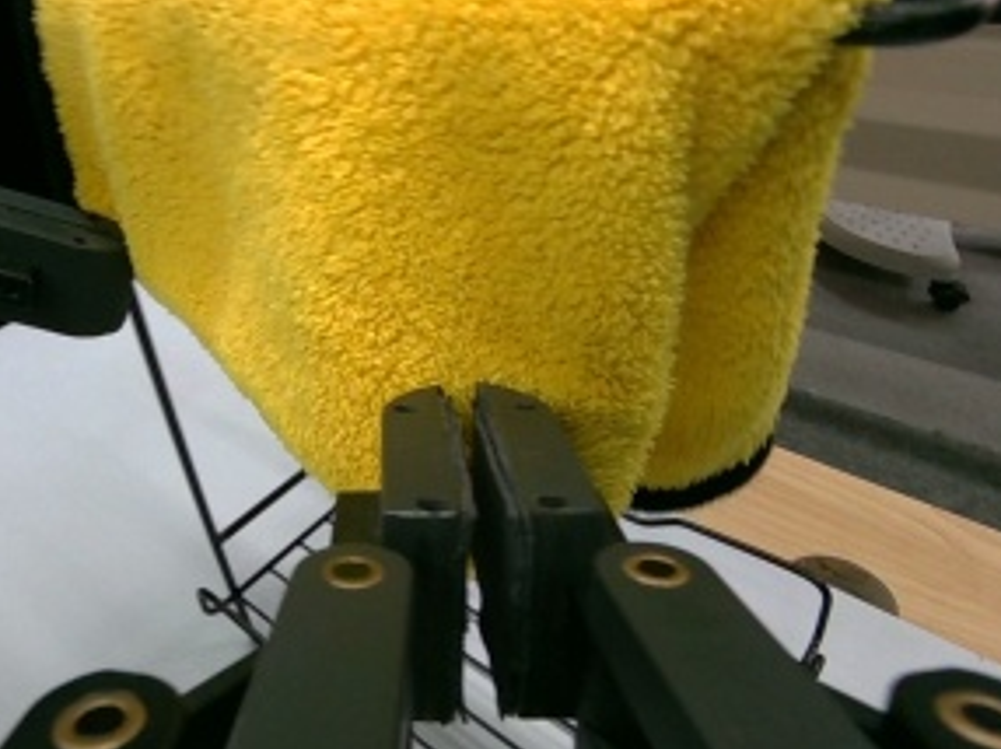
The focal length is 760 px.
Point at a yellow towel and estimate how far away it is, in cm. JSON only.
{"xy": [453, 183], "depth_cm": 11.9}
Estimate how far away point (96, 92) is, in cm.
15.2
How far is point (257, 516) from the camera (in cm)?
39.8
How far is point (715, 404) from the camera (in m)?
0.136
